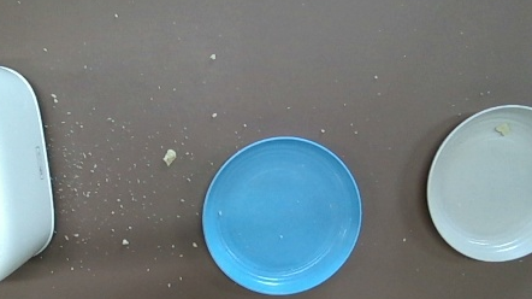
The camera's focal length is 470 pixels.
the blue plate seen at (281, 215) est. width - 20 cm
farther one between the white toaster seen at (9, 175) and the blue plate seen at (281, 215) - the blue plate
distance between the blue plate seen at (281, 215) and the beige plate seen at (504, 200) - 29 cm
